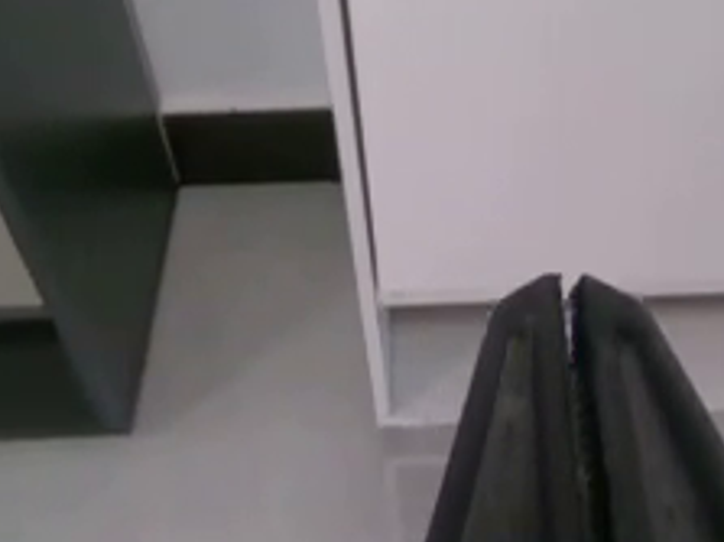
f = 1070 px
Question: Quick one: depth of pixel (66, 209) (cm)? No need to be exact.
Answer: 67 cm

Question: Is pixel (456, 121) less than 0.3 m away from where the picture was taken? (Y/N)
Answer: N

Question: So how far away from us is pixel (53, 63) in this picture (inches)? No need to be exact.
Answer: 26 in

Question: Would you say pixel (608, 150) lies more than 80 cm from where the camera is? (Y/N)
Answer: N

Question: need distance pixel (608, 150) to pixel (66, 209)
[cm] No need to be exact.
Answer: 33 cm

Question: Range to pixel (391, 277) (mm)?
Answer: 628 mm

